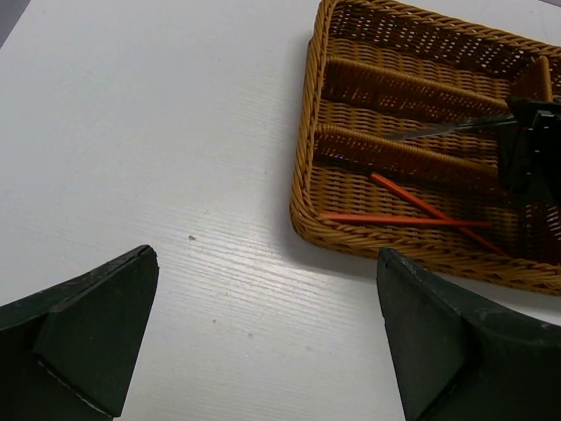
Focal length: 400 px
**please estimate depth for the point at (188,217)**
38.2 centimetres.

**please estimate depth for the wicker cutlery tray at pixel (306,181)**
34.5 centimetres.

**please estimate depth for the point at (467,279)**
40.4 centimetres.

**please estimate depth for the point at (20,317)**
8.0 centimetres.

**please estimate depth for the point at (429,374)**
9.6 centimetres.

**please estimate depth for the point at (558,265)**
37.5 centimetres.

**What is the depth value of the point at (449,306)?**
Approximately 8.8 centimetres.

